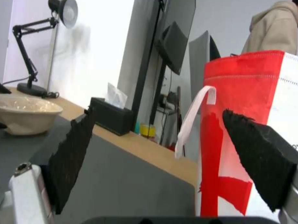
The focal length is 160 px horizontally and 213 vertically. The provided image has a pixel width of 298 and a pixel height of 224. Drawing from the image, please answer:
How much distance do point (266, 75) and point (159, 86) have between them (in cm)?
136.8

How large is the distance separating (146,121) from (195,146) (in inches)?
66.59

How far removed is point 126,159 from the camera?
586 millimetres

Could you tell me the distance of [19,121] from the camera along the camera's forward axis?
1.451 ft

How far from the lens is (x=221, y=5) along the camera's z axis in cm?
271.0

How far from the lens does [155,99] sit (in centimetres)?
157.0

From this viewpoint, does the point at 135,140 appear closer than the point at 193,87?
Yes

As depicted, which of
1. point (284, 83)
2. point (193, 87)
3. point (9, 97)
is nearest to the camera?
point (284, 83)

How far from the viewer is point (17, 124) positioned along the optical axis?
17.59 inches

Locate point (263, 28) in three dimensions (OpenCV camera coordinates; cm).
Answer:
(69.5, -37.9, 96.5)

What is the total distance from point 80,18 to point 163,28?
579mm

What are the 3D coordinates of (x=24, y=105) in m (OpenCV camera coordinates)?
(-0.425, -0.017, 0.537)

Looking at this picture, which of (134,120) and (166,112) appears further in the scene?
(166,112)

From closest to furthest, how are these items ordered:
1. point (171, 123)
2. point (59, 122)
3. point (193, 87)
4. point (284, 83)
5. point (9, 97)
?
point (284, 83)
point (9, 97)
point (59, 122)
point (193, 87)
point (171, 123)

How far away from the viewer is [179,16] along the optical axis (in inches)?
43.97

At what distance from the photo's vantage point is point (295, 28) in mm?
896

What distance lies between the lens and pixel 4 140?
0.456 meters

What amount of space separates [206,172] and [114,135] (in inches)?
22.24

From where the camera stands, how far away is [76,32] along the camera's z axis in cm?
105.3

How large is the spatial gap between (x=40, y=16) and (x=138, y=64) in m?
0.747

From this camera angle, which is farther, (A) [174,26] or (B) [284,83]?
(A) [174,26]

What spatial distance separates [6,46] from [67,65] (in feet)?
1.748

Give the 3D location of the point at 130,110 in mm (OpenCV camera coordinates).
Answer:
(-102, -3, 864)
